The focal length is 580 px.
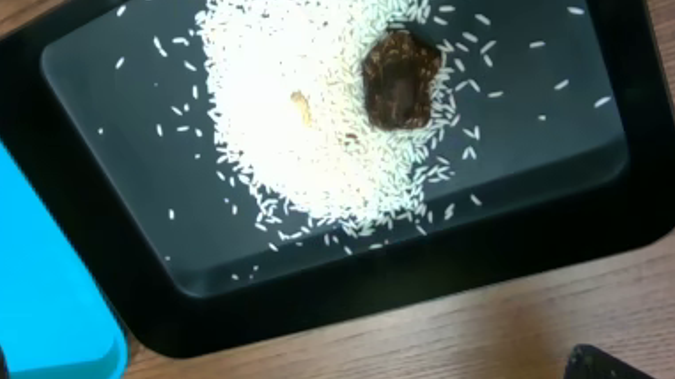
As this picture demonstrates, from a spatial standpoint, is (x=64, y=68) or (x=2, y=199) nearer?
(x=64, y=68)

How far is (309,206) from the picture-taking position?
30.0cm

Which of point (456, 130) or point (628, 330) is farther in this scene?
point (628, 330)

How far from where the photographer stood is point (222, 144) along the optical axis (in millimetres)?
289

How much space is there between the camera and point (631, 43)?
0.228m

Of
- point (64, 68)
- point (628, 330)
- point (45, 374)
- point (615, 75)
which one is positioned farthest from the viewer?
point (45, 374)

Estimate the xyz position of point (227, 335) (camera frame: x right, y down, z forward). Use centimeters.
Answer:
(-6.1, 8.0, 31.6)

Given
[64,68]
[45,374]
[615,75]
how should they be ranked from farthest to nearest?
[45,374], [64,68], [615,75]

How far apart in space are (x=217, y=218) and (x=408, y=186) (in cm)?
10.5

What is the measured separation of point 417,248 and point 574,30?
0.411 ft

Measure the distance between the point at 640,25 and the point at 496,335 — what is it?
18.0 centimetres

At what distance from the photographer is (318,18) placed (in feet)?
0.828

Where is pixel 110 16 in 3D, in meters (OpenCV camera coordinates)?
(-0.109, -0.083, 0.264)

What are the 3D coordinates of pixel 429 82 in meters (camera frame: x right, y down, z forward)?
(0.040, -0.047, 0.254)

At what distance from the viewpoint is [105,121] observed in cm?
29.1

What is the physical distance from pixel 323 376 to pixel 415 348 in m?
0.062

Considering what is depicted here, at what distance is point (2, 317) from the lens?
37.0cm

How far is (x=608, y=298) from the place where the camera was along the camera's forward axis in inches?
12.08

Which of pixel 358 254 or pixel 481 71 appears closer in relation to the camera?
pixel 481 71

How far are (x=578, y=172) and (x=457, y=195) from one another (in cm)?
5.5

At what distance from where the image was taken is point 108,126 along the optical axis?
0.292 meters

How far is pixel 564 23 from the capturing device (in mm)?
244

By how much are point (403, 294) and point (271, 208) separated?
8.0cm
